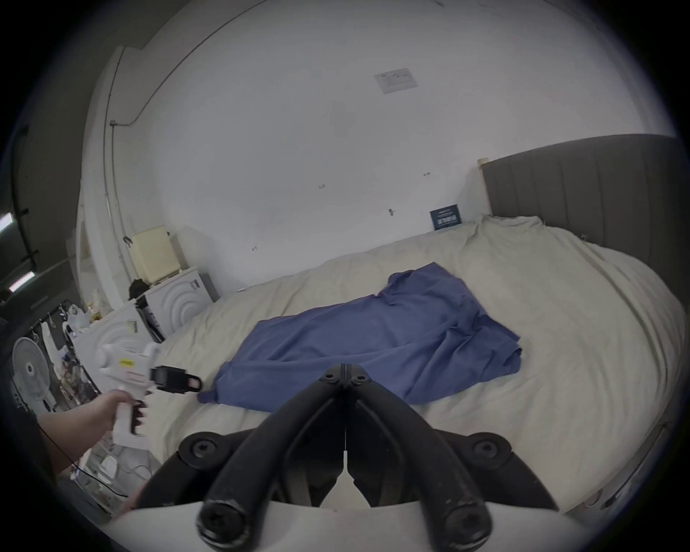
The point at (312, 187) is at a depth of 1158mm.
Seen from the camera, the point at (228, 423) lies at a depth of 276mm.
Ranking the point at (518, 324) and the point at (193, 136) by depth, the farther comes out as the point at (193, 136).
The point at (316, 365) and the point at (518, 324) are 380mm apart.
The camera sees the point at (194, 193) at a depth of 1313mm.
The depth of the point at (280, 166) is 1140mm.
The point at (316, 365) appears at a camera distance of 373mm.
